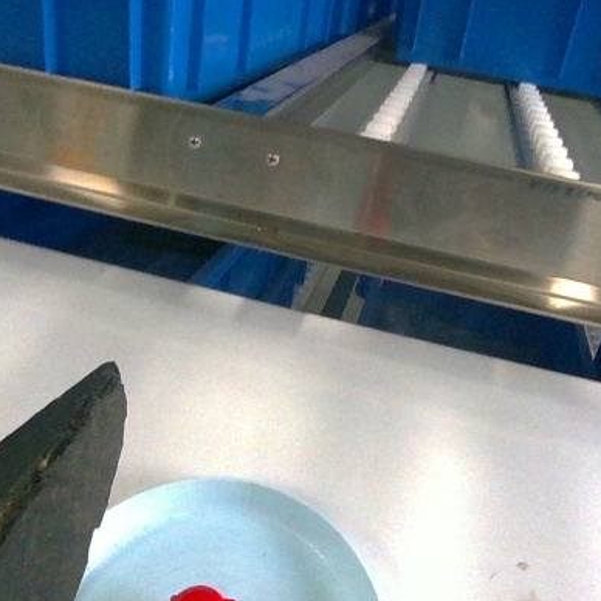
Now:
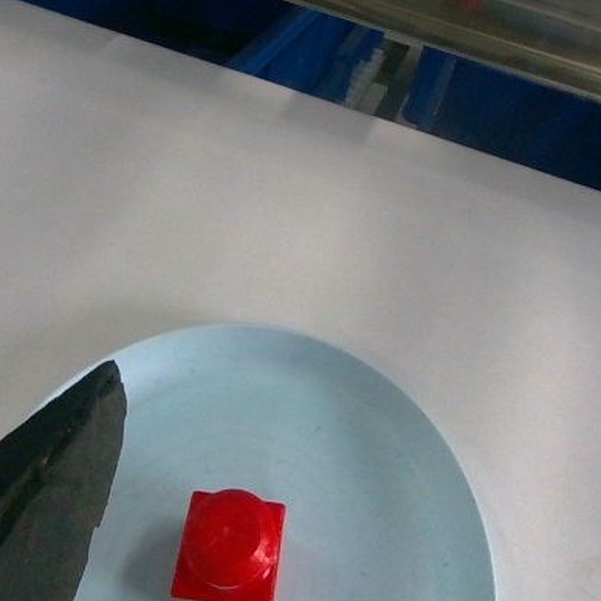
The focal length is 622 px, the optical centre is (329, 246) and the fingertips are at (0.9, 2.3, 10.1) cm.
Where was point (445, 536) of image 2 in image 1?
out of view
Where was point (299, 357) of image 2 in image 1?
[247, 500]
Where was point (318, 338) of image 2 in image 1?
[260, 483]
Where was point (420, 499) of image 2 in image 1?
[341, 599]
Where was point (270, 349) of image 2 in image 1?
[225, 496]
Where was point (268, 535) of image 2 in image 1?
out of view
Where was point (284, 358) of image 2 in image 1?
[236, 502]
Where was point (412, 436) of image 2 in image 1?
[332, 550]
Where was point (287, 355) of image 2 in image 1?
[238, 500]
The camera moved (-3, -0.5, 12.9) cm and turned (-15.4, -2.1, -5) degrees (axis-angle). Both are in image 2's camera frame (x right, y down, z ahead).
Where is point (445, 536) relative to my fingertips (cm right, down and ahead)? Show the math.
Same point in image 1: out of view, so can't triangulate
Estimated depth ≈ 23.7 cm
Right of the camera = (x - centre x) × depth / focal length = (445 - 329) × 23.7 / 622 = 4.4 cm
Down from the camera = (y - centre y) × depth / focal length = (536 - 246) × 23.7 / 622 = 11.0 cm
Offset = (right, down, depth) - fingertips = (4.4, 11.0, 23.7) - (0.9, 2.3, 10.1) = (3.5, 8.7, 13.6) cm
Between the fingers? no
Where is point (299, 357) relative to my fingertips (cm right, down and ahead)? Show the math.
Same point in image 1: (247, 500)
Lens distortion: small
Without the rotation = (247, 500) rotated by (15.4, 2.1, 5) degrees = (262, 313)
Disparity in y = 313 - 357 = -44 px
Pixels from centre = 313 - 246 = 67 px
Depth = (focal length × move down - pixels from centre × move ahead) / disparity = (622 × (-0.5) - 67 × 12.9) / (-44) = (-311 - 864.3) / (-44) = -1175.3 / (-44) = 26.7 cm
Right of the camera = (x - centre x) × depth / focal length = (299 - 329) × 26.7 / 622 = -1.3 cm
Down from the camera = (y - centre y) × depth / focal length = (357 - 246) × 26.7 / 622 = 4.8 cm
Offset = (right, down, depth) - fingertips = (-1.3, 4.8, 26.7) - (0.9, 2.3, 10.1) = (-2.2, 2.5, 16.6) cm
Between the fingers? no
